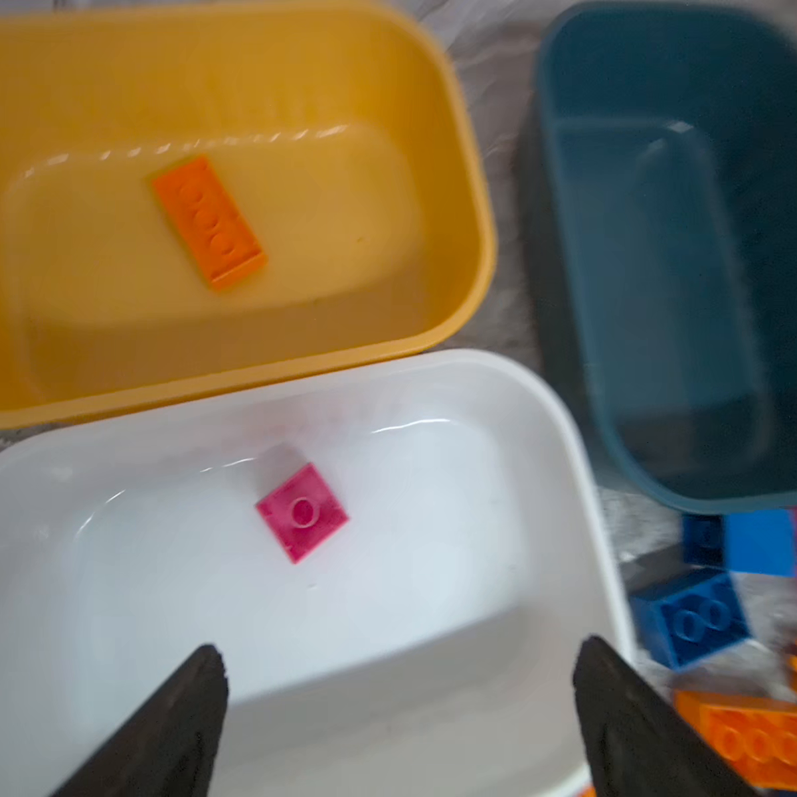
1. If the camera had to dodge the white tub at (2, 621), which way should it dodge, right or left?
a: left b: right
b
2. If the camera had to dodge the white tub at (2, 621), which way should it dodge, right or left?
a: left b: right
b
